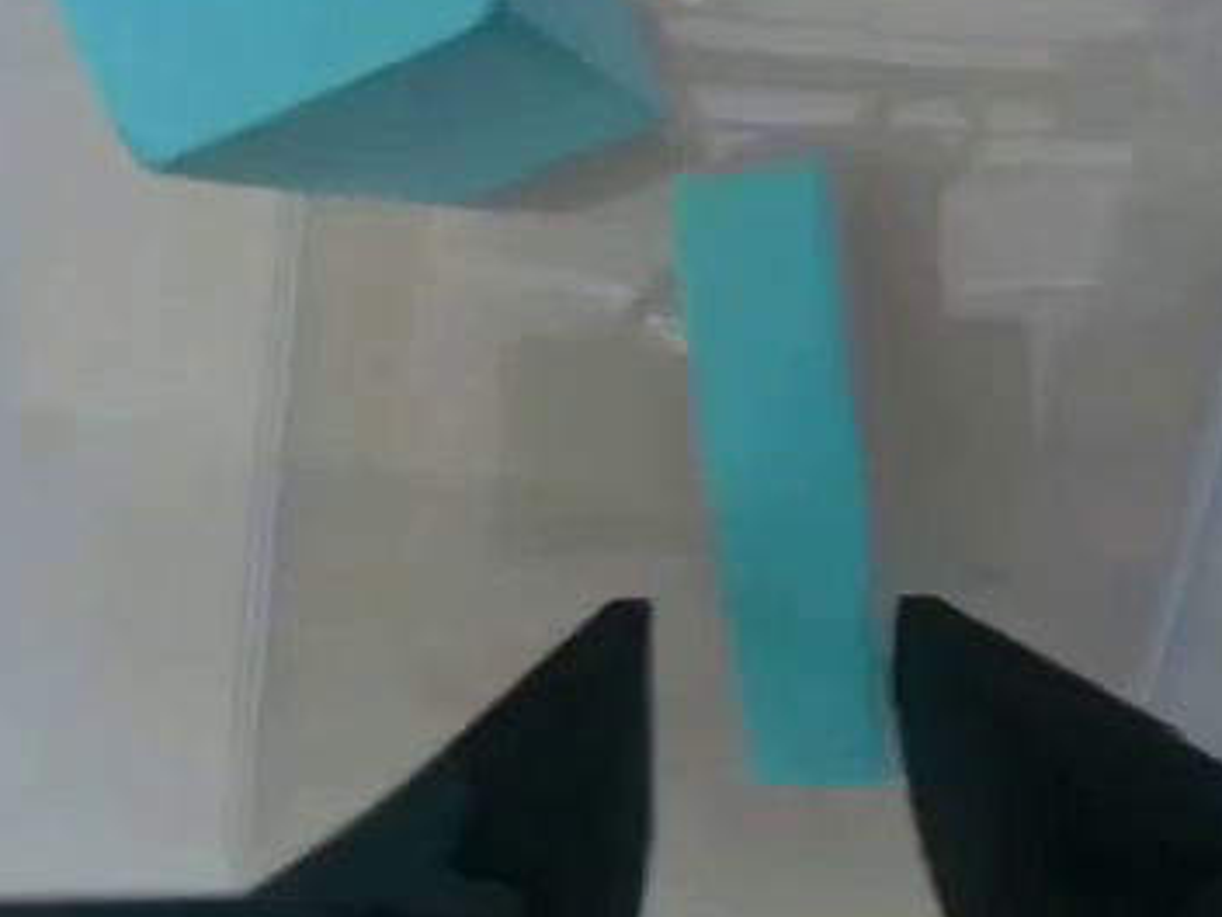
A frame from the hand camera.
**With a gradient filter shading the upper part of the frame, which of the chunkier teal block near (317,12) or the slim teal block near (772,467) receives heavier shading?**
The chunkier teal block.

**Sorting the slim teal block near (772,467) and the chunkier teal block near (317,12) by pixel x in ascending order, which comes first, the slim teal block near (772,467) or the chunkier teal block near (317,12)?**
The chunkier teal block.

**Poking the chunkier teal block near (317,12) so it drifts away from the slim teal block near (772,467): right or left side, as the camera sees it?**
Right.

